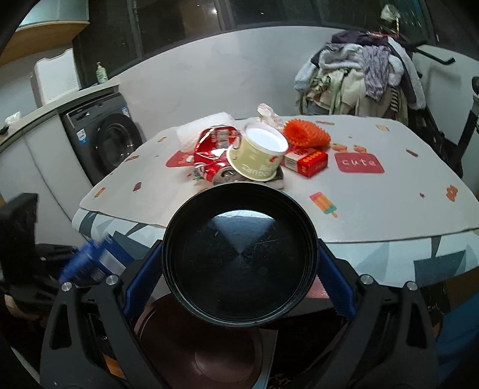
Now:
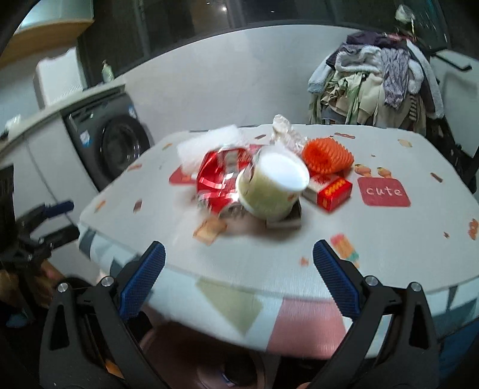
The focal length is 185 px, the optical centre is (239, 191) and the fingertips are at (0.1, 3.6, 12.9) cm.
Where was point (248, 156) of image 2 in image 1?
[237, 134]
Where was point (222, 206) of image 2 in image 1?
[216, 171]
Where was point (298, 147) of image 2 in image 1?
[280, 128]
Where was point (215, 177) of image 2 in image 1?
[209, 151]
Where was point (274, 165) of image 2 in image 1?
[257, 135]
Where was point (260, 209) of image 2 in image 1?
[247, 170]
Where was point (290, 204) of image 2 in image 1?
[273, 167]
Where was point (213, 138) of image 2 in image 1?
[207, 121]
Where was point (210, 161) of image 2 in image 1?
[205, 137]
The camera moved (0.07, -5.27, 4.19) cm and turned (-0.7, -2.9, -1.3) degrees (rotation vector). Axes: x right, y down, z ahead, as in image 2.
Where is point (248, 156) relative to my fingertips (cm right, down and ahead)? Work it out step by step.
In image 1: (237, 134)
Lens distortion: too large to triangulate
Depth by eye ~ 26.8 cm
Right of the camera = (x - centre x) * depth / focal length = (248 - 239) * 26.8 / 185 = 1.3 cm
Down from the camera = (y - centre y) * depth / focal length = (156 - 191) * 26.8 / 185 = -5.1 cm
Offset = (right, down, depth) - fingertips = (1.3, -5.1, 26.8) - (0.1, 3.6, 12.9) = (1.2, -8.7, 13.9) cm
Would closing now pinch that exact spot? no
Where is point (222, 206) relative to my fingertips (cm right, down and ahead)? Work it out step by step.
In image 1: (216, 171)
Lens distortion: small
With the camera's turn undone = (216, 171) rotated by (0.7, 2.9, 1.3) degrees = (226, 168)
Shift in y = 168 - 206 = -38 px
Pixels from centre = 168 - 191 = -23 px
Depth = (focal length * move down - pixels from centre * move ahead) / shift = (185 * (-5.27) - (-23) * 4.19) / (-38) = (-974.95 - (-96.37)) / (-38) = -878.58 / (-38) = 23.1 cm
Right of the camera = (x - centre x) * depth / focal length = (222 - 239) * 23.1 / 185 = -2.1 cm
Down from the camera = (y - centre y) * depth / focal length = (206 - 191) * 23.1 / 185 = 1.9 cm
Offset = (right, down, depth) - fingertips = (-2.1, 1.9, 23.1) - (0.1, 3.6, 12.9) = (-2.2, -1.7, 10.2) cm
Would closing now pinch that exact spot? no
